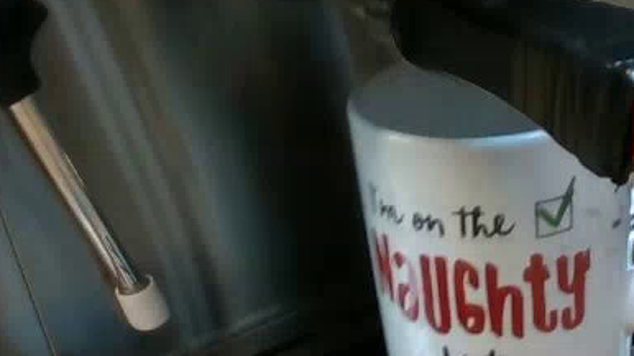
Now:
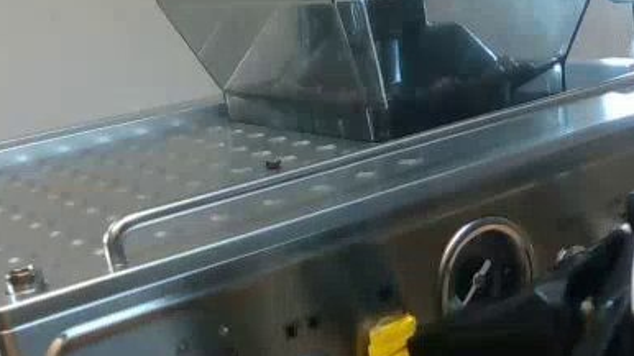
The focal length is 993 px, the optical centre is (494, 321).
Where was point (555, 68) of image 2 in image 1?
out of view
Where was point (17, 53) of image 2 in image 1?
out of view
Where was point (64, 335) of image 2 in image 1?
out of view
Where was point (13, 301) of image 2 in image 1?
out of view
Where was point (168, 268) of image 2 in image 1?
out of view
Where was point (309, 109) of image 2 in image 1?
out of view
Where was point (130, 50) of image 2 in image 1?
out of view
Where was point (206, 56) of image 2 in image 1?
out of view
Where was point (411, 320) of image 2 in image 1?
out of view
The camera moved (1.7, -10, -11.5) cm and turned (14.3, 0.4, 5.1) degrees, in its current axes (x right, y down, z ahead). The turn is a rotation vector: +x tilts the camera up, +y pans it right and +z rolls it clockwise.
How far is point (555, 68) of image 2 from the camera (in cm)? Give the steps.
Match in image 1: out of view, so can't triangulate
Depth ≈ 42.6 cm
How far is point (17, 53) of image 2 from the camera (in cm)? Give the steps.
Match in image 1: out of view, so can't triangulate
Depth ≈ 80.9 cm
